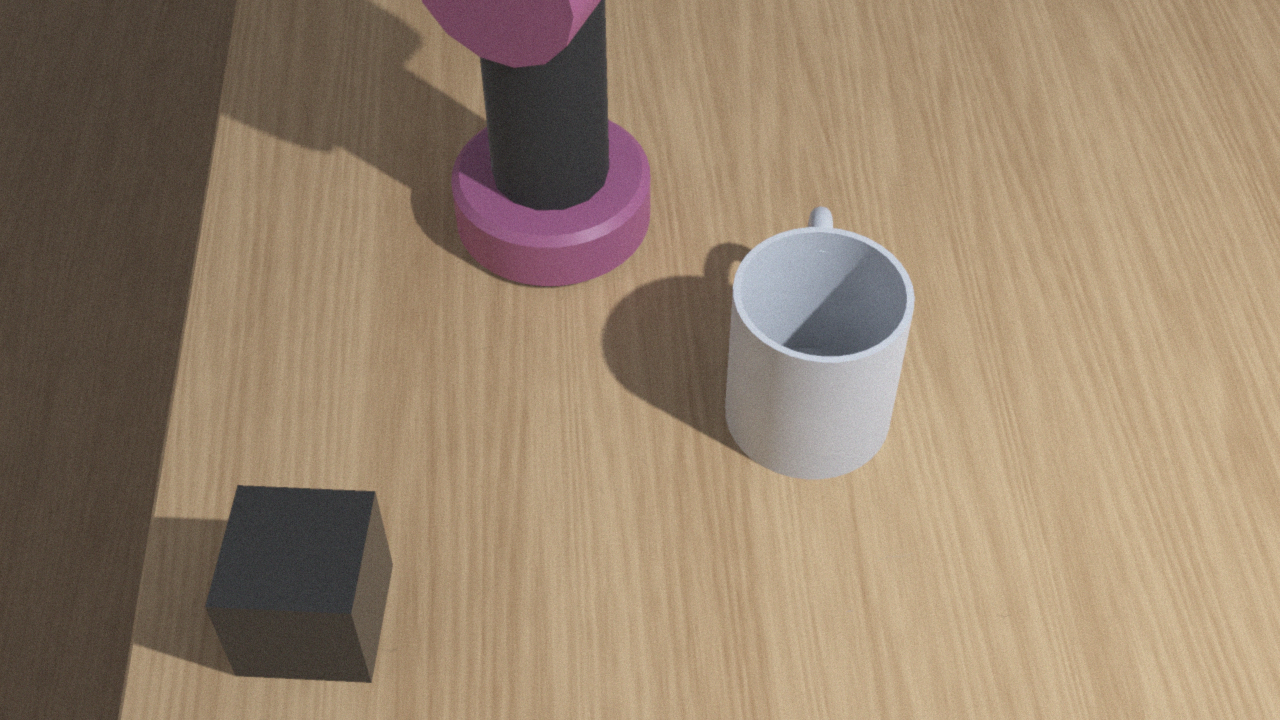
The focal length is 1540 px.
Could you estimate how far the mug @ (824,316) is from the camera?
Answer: It's 70.2 centimetres away.
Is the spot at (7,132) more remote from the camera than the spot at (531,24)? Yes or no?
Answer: Yes
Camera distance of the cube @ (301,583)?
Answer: It's about 58.2 centimetres away.
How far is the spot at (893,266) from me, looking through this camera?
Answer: About 64.9 centimetres.
